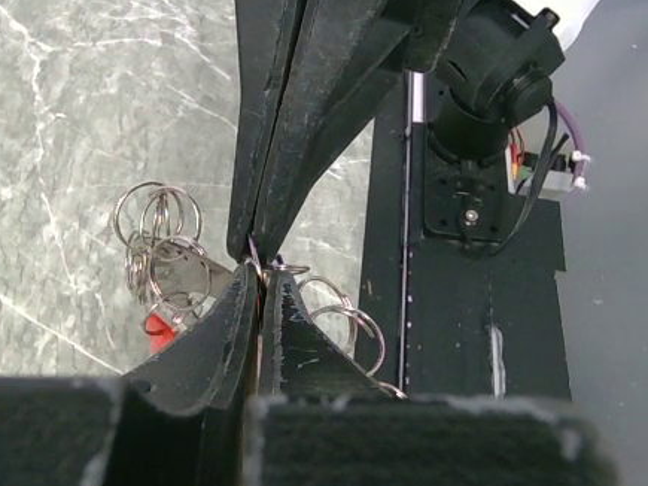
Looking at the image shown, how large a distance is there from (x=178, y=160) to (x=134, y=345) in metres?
0.163

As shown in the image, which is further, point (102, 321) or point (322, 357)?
point (102, 321)

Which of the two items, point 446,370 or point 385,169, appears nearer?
point 446,370

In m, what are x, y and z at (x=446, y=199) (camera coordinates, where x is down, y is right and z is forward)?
(-0.036, 0.099, 0.480)

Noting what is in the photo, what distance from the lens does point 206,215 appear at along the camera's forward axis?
0.465 meters

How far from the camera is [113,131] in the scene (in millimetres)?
497

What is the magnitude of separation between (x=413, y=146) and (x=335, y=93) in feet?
1.280

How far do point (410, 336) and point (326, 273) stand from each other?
77 millimetres

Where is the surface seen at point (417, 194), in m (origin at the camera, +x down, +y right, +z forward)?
(-0.041, 0.078, 0.490)

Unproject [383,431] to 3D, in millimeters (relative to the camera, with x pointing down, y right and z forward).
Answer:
(10, 3, 33)

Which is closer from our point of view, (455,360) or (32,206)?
(455,360)

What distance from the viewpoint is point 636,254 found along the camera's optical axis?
479 millimetres

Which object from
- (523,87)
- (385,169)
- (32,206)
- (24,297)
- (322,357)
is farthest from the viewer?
(385,169)

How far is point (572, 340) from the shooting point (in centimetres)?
43.8

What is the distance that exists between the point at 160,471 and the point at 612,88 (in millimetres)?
622

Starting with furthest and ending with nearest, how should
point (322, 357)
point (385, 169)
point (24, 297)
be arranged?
point (385, 169)
point (24, 297)
point (322, 357)

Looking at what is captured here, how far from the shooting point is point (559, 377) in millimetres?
423

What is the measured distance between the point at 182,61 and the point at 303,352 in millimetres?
508

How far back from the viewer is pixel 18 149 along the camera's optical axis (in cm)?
48.0

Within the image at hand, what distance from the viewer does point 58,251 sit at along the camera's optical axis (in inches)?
17.24

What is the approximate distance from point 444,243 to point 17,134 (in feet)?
1.227

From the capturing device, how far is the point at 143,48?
0.549 m

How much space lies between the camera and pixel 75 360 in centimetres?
40.0
